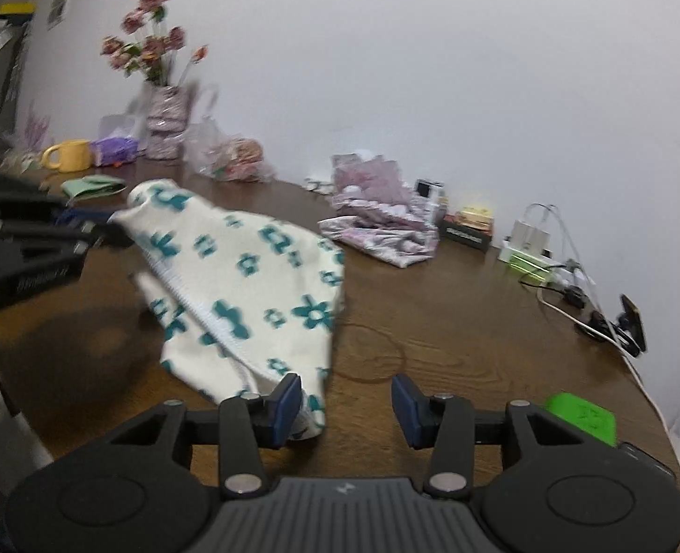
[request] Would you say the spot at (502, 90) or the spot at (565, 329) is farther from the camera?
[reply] the spot at (502, 90)
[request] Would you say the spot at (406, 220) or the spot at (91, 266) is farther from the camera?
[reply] the spot at (406, 220)
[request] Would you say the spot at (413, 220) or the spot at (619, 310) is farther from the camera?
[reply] the spot at (619, 310)
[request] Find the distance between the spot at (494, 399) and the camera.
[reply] 10.0 inches
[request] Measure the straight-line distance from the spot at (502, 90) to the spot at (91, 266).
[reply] 31.7 inches
